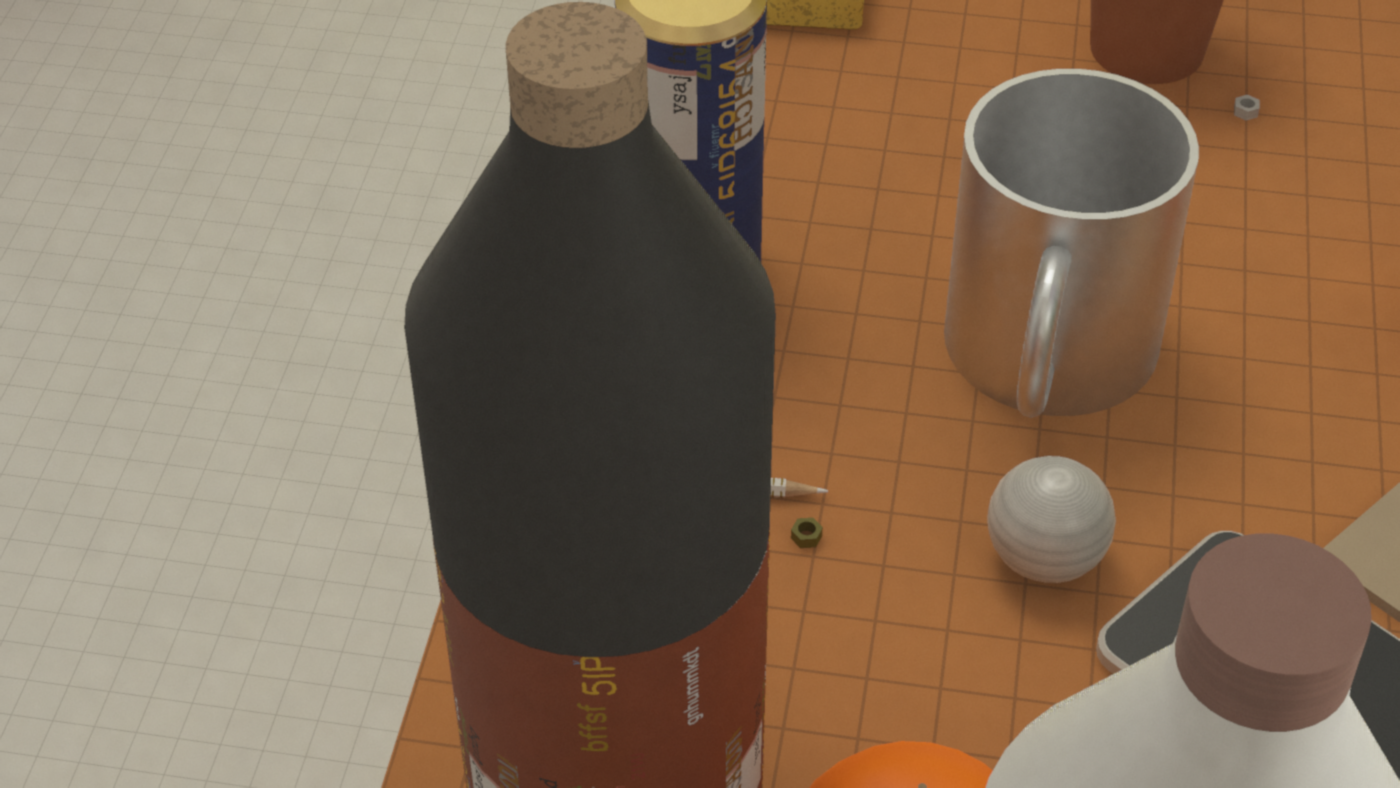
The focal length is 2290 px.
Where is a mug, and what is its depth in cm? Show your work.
Pixel: (1067, 254)
Edges: (1053, 415), (1089, 70)
Size in pixels = √((1089 − 1053)² + (415 − 70)²) = 347 px
True size ≈ 12.5 cm
Distance from the camera = focal length × true size ÷ size in pixels = 2290 × 12.5 ÷ 347 = 82.5 cm
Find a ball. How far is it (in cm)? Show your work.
Pixel: (1051, 519)
Edges: (994, 491), (1108, 547)
Size in pixels = √((1108 − 994)² + (547 − 491)²) = 127 px
True size ≈ 4.2 cm
Distance from the camera = focal length × true size ÷ size in pixels = 2290 × 4.2 ÷ 127 = 75.7 cm
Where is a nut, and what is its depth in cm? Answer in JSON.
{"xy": [1246, 107], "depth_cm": 95.8}
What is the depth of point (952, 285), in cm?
83.9
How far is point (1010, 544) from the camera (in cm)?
76.2
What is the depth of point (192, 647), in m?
1.636
